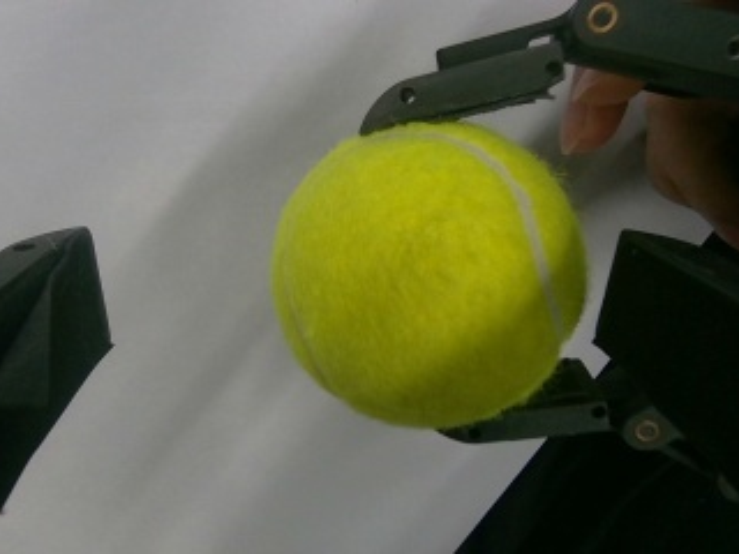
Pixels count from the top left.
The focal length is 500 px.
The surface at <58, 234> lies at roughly 8 cm from the camera.
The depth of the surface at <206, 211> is 17 cm.
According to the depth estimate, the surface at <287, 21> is 17 cm from the camera.
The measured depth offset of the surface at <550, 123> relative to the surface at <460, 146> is 10 cm.
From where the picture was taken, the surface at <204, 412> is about 18 cm away.
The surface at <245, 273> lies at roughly 18 cm from the camera.
